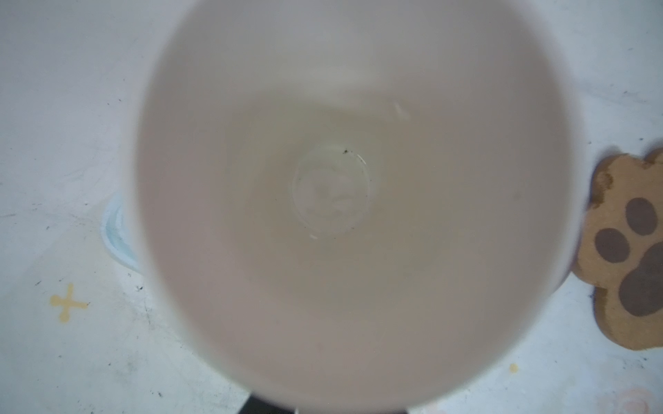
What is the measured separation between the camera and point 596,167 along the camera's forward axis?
0.16 metres

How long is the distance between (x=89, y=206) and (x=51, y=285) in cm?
5.4

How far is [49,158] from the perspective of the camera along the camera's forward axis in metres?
0.15

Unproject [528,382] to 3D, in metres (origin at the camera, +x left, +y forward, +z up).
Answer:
(-0.137, 0.155, -0.114)

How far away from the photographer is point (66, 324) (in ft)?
0.50

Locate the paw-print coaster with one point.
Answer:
[631, 272]

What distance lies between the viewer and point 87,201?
0.498 feet

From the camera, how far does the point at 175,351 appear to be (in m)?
0.15

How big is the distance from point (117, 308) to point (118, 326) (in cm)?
1.1

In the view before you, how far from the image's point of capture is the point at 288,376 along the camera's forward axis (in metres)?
0.04

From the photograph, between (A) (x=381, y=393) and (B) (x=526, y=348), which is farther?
(B) (x=526, y=348)

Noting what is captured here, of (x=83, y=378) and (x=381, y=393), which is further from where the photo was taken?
(x=83, y=378)

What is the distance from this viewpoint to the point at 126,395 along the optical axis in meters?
0.15

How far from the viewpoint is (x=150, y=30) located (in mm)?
153

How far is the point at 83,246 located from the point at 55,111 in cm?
8.5

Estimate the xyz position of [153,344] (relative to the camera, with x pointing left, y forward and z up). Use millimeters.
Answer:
(110, 152, -89)

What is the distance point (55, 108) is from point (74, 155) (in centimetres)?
3.1
